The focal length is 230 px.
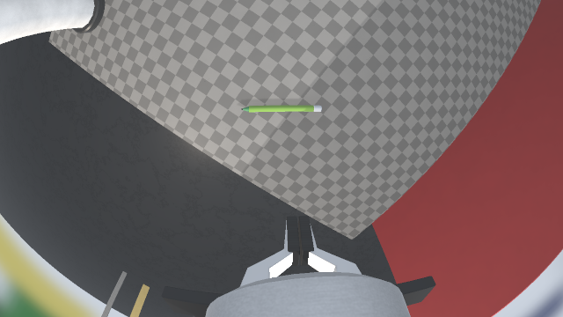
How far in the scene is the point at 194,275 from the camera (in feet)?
5.78

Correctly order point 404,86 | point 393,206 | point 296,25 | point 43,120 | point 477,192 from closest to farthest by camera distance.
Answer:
1. point 296,25
2. point 404,86
3. point 477,192
4. point 393,206
5. point 43,120

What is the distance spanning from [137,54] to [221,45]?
0.16 m

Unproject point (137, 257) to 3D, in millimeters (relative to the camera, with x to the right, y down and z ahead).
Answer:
(-1352, 930, 1692)

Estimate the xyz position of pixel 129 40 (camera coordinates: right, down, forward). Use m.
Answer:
(-0.264, -0.206, 0.295)

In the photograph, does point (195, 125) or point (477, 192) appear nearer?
point (195, 125)

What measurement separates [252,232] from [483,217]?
1339mm

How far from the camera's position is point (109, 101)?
103.5cm

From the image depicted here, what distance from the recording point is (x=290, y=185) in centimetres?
43.2

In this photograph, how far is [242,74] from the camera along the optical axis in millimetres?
336

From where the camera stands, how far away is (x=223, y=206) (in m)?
1.37

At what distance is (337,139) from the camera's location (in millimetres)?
389

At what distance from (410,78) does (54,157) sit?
2.26 metres

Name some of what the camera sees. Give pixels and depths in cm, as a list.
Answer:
- pen [283, 108]: 35.2 cm

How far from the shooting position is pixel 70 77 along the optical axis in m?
0.94

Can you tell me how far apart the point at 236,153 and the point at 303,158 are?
122 mm

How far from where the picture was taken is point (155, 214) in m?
1.42

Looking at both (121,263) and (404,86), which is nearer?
(404,86)
